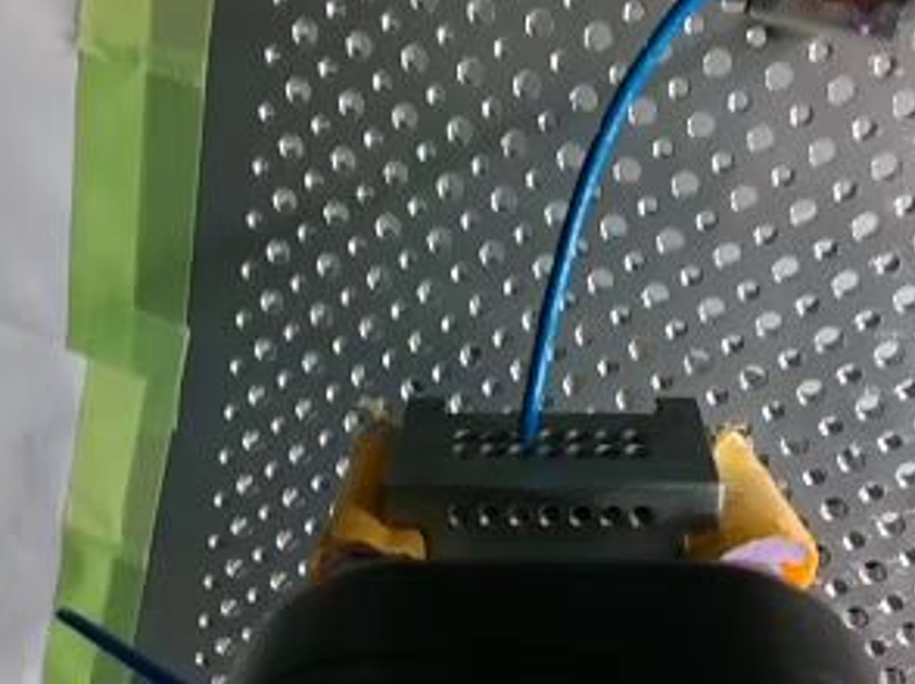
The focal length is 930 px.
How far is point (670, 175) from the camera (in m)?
0.315
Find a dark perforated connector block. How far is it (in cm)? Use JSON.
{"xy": [599, 495], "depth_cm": 11.6}
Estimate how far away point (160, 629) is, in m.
0.411
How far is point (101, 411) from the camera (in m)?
0.385
